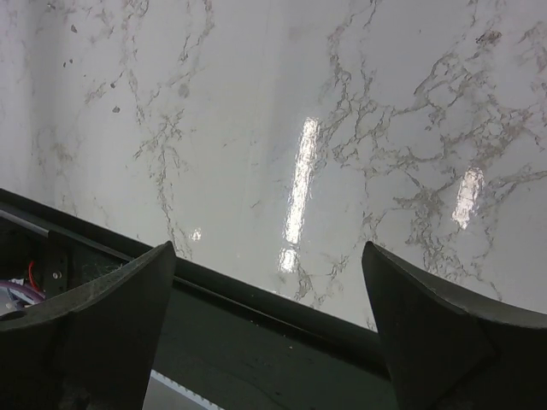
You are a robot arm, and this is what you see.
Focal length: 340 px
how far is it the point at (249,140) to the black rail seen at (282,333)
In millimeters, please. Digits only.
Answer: 182
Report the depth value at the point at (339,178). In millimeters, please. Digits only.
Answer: 267
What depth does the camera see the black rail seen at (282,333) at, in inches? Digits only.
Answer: 12.4
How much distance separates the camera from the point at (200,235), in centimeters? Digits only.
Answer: 33.6
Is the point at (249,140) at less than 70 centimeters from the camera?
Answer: yep
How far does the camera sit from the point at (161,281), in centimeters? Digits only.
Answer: 13.1
